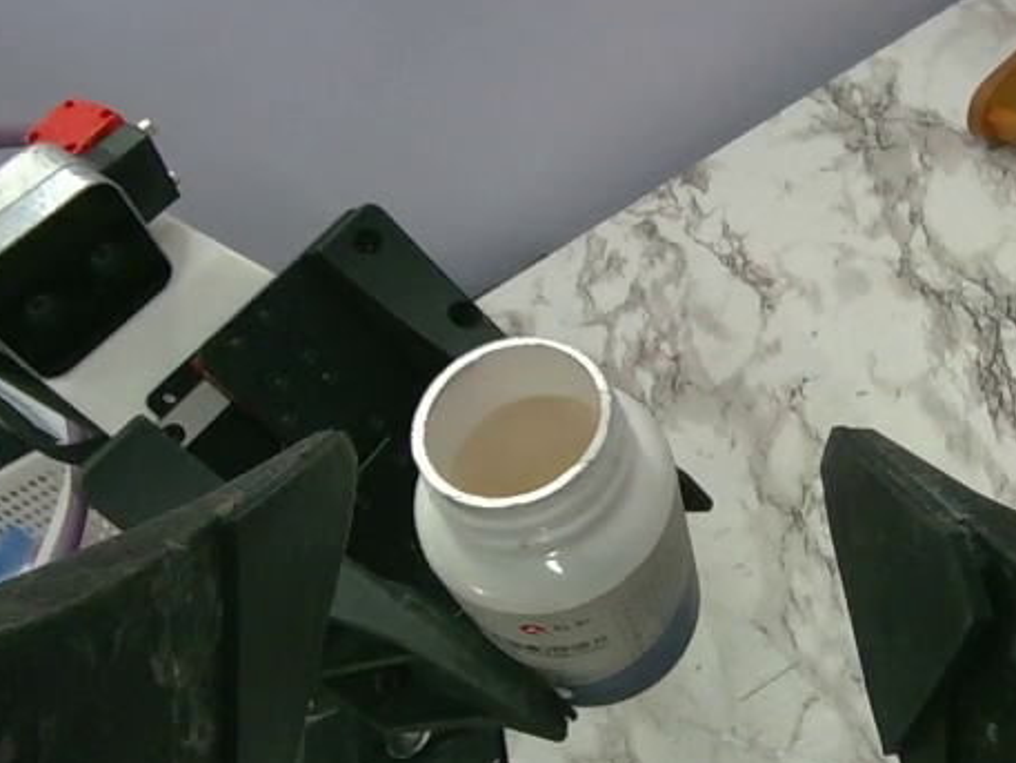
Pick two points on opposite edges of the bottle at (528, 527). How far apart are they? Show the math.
True size ≈ 4.8 cm
Edges: (424, 549), (678, 496)
Size in the image = √((678 − 424)² + (549 − 496)²) = 259 px
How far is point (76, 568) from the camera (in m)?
0.09
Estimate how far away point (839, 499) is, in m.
0.14
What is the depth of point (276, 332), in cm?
22.8
